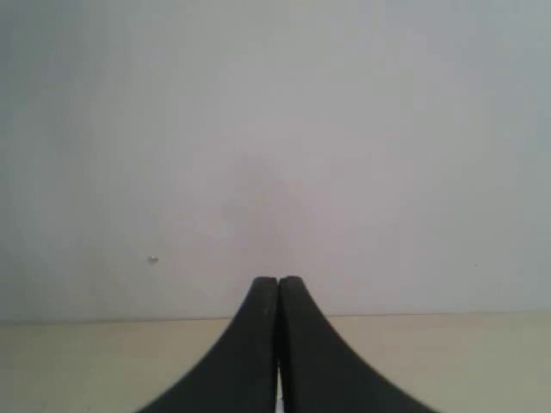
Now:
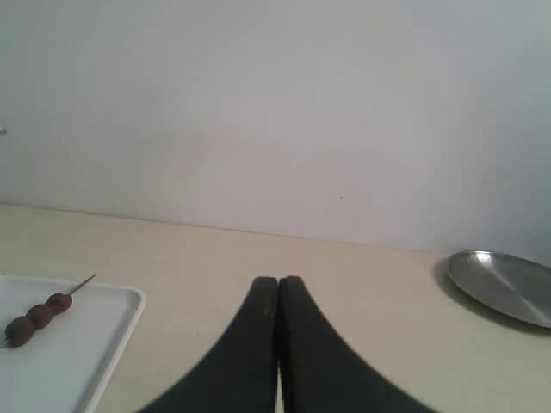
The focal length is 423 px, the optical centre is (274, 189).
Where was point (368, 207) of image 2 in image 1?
[511, 272]
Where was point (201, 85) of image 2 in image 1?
[310, 188]
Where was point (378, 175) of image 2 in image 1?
[512, 237]
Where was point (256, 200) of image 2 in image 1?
[386, 283]
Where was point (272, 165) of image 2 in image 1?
[394, 247]
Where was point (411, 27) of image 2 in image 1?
[507, 86]
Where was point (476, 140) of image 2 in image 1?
out of view
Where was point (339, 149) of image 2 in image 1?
[461, 218]
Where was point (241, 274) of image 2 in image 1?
[388, 369]
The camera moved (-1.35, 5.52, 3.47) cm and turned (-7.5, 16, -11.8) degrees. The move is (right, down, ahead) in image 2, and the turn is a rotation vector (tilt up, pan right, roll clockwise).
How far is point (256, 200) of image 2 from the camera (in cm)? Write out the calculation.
Match in image 1: (386, 283)
Lens distortion: small
With the camera's turn undone = (386, 283) rotated by (7.5, -16, 11.8) degrees = (250, 232)
Parallax in y = 232 - 200 = 32 px
Pixels from centre = 232 - 189 = 43 px
Depth = (focal length * move down - pixels from centre * move ahead) / parallax = (423 * 5.52 - 43 * 3.47) / 32 = (2334.96 - 149.21) / 32 = 2185.75 / 32 = 68.3 cm
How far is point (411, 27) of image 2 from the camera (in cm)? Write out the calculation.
Match in image 1: (507, 86)
Lens distortion: small
With the camera's turn undone = (507, 86) rotated by (7.5, -16, 11.8) degrees = (395, 75)
Parallax in y = 75 - 27 = 48 px
Pixels from centre = 75 - 189 = -114 px
Depth = (focal length * move down - pixels from centre * move ahead) / parallax = (423 * 5.52 - (-114) * 3.47) / 48 = (2334.96 - (-395.58)) / 48 = 2730.54 / 48 = 56.9 cm
